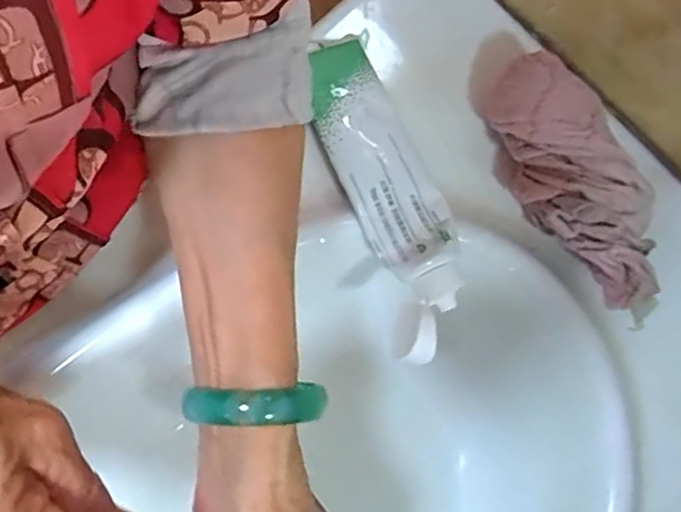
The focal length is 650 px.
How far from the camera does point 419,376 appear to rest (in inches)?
18.05

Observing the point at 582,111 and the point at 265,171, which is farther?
the point at 582,111

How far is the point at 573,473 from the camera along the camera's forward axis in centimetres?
40.9

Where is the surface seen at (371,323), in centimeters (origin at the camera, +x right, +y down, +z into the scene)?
(2.2, 4.7, 46.7)

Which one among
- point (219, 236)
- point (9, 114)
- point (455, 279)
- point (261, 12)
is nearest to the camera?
point (9, 114)

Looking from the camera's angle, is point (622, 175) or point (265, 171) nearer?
point (265, 171)

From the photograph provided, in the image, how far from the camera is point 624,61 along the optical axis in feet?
1.375

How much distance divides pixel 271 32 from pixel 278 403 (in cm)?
15.4

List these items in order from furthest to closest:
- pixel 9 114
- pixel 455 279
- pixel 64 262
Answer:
pixel 455 279 > pixel 64 262 > pixel 9 114

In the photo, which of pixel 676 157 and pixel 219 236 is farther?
pixel 676 157

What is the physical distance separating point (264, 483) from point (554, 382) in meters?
0.219

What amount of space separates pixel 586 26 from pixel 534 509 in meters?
0.309

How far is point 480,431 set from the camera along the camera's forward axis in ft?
1.441

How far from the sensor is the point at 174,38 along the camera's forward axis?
25.3 centimetres

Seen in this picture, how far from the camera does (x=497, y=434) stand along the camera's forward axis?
1.424ft

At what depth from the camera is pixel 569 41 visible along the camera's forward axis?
435 millimetres

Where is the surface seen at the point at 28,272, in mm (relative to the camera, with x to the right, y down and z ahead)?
(-152, 8, 308)

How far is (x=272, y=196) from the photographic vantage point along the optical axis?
280 millimetres

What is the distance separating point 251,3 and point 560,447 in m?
0.322

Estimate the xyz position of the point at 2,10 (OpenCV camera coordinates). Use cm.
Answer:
(-8.1, -5.9, 14.7)

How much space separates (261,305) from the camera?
274 millimetres

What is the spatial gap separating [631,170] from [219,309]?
0.255 meters

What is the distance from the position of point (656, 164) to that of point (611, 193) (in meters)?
0.103
